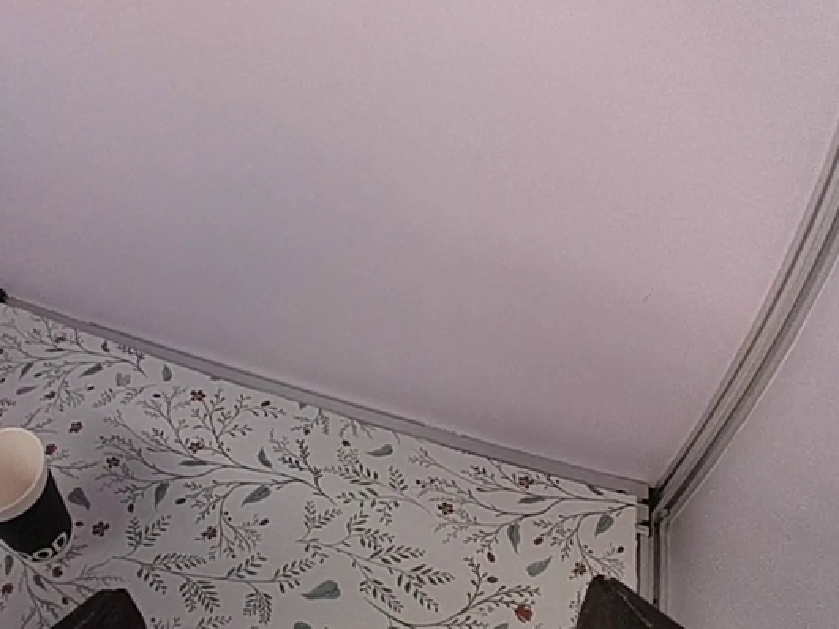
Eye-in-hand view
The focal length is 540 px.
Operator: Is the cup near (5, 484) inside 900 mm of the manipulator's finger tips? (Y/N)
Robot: Y
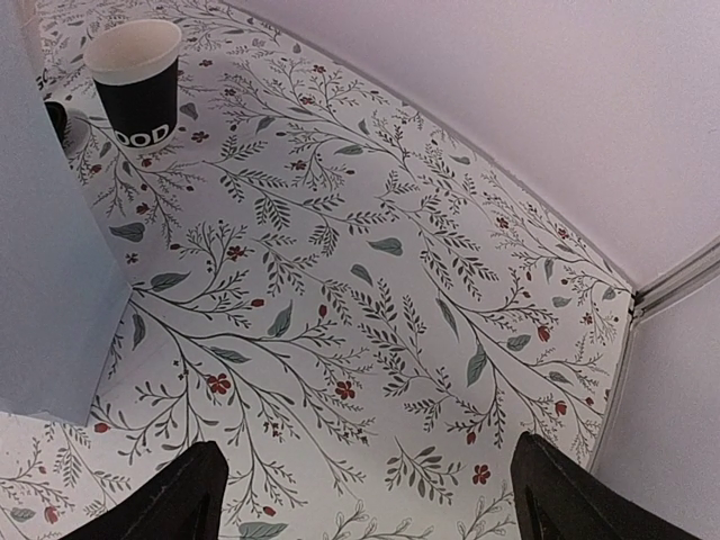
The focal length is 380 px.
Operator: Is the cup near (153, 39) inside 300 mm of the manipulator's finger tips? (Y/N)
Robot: N
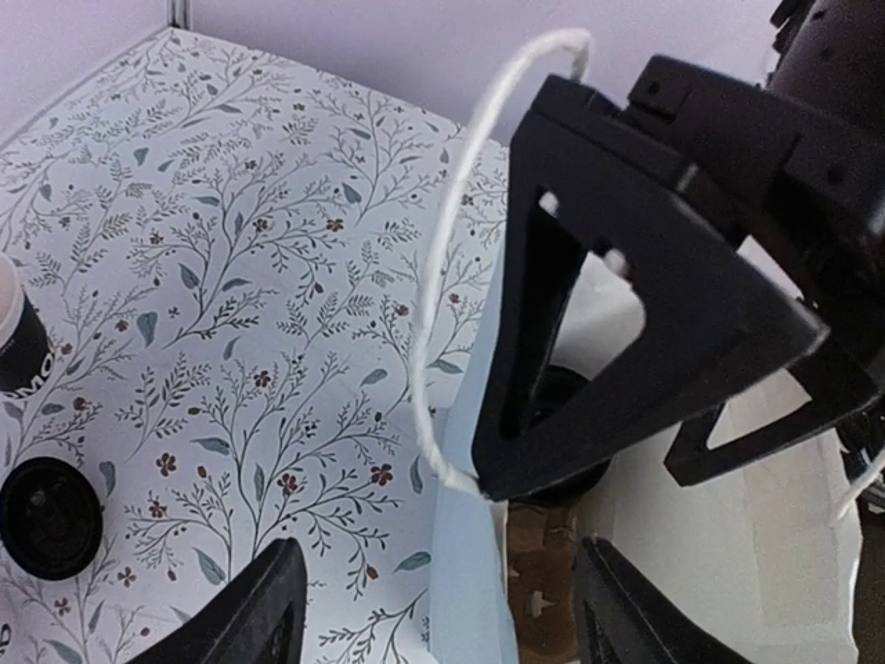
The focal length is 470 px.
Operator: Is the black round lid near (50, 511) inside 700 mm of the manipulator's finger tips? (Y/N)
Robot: Y
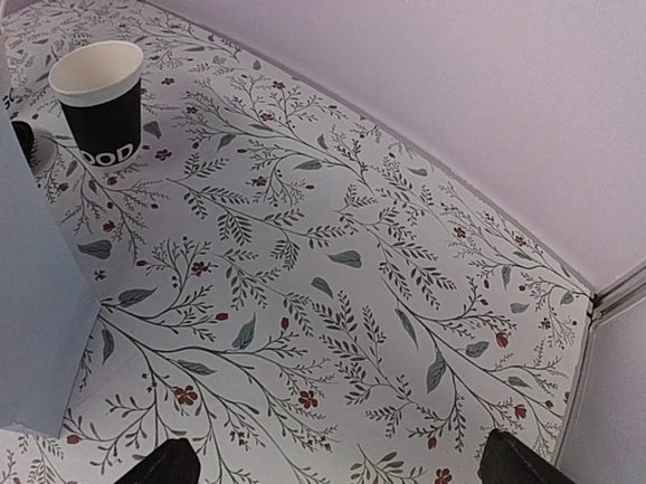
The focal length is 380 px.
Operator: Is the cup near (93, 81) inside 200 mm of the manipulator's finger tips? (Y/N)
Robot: N
